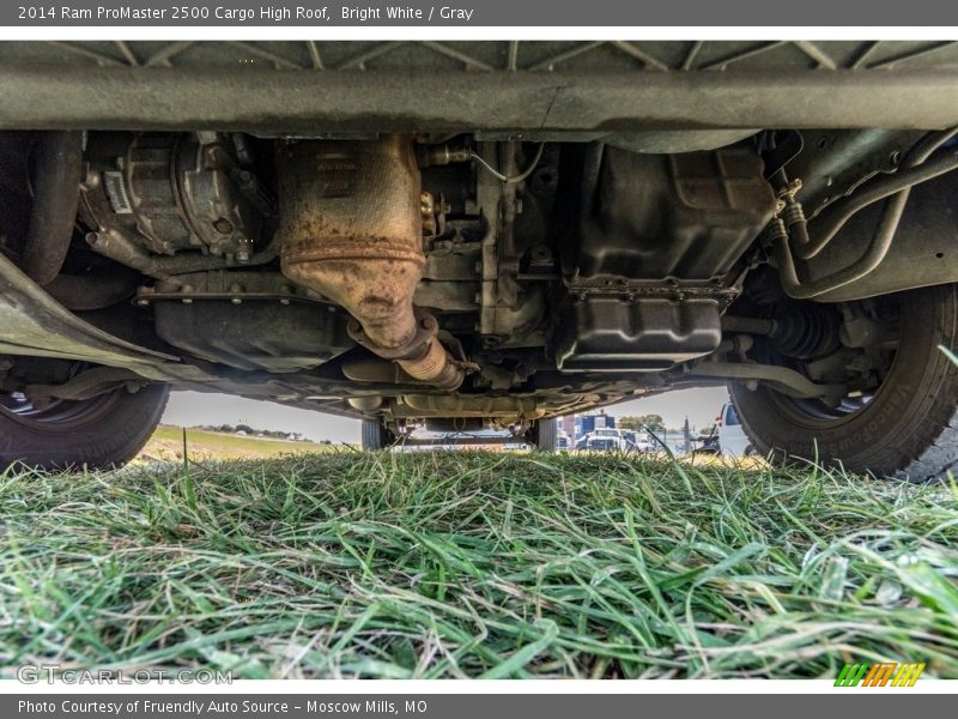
How far away does the exhaust pipe sit from the point where this was shot, in m?
0.744 m
In the real world, how wide is the exhaust pipe, in m?
0.194 m
